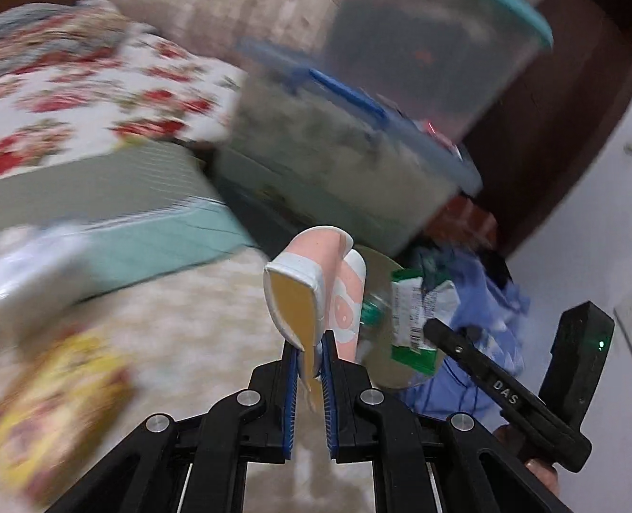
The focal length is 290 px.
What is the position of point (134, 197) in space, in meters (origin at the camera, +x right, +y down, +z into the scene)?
(-0.208, -0.071, 0.286)

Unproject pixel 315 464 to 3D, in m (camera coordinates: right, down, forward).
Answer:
(0.001, 0.154, 0.177)

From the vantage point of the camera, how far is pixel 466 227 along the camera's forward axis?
1.055 metres

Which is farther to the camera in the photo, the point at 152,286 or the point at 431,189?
the point at 431,189

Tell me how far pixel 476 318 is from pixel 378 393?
793 mm

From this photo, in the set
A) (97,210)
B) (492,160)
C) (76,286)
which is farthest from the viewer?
(492,160)

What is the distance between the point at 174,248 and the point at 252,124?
0.300 metres

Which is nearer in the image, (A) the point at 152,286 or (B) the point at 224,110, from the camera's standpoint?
(A) the point at 152,286

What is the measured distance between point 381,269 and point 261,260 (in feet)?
0.672

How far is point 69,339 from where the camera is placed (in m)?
0.132

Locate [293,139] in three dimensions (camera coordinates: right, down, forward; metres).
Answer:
(-0.035, -0.189, 0.446)

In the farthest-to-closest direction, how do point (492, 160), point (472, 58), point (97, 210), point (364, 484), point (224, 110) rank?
point (492, 160) → point (224, 110) → point (472, 58) → point (97, 210) → point (364, 484)

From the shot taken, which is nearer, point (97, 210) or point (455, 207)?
point (97, 210)

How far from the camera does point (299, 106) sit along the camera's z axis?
411 mm

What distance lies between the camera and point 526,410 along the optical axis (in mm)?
119

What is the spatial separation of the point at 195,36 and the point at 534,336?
179.3cm

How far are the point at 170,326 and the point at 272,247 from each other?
38.4 centimetres

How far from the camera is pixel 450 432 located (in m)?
0.061

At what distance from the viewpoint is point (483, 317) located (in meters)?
0.726

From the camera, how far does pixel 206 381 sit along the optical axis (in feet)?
0.620

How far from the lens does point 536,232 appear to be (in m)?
0.937

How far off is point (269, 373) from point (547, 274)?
105.6 centimetres

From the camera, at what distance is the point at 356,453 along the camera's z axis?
6.3 cm
